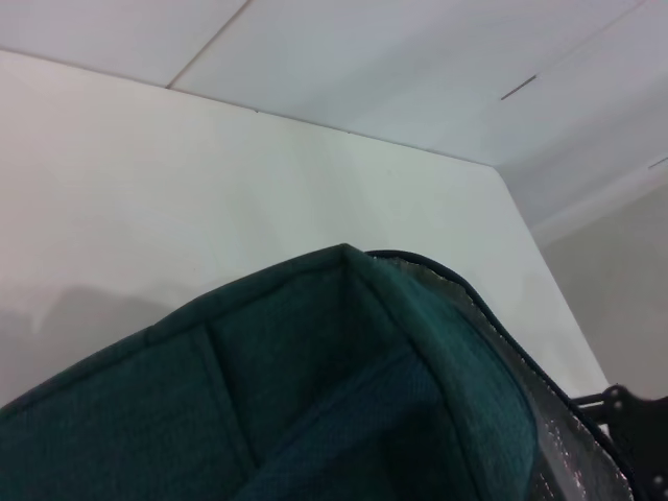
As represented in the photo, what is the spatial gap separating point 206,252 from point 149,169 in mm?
64

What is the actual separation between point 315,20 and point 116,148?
0.16 m

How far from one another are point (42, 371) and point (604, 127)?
836 millimetres

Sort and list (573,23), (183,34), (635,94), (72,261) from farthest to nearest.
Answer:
1. (635,94)
2. (573,23)
3. (183,34)
4. (72,261)

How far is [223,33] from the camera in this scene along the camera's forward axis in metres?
0.42

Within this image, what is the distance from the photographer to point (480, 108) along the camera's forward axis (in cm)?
68.9

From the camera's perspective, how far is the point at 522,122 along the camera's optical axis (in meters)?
0.78

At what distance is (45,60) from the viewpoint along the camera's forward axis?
15.19 inches

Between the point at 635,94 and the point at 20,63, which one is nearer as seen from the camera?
the point at 20,63

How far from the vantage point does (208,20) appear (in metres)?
0.40

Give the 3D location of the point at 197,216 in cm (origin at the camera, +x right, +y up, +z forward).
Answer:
(-8.6, 2.5, 42.4)

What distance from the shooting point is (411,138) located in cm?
70.4

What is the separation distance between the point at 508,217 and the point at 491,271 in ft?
0.49

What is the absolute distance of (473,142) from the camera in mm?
782

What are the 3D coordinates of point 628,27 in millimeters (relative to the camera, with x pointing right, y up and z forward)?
(294, 220, 625)

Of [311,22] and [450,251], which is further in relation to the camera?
[450,251]

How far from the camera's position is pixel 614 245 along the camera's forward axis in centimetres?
151.4

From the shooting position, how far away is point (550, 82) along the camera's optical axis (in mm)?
692

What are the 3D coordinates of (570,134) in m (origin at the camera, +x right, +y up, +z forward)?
(0.334, 0.165, 0.882)

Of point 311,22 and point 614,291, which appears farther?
point 614,291

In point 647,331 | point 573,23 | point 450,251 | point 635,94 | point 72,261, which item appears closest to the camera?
point 72,261

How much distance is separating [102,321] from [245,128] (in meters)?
0.23
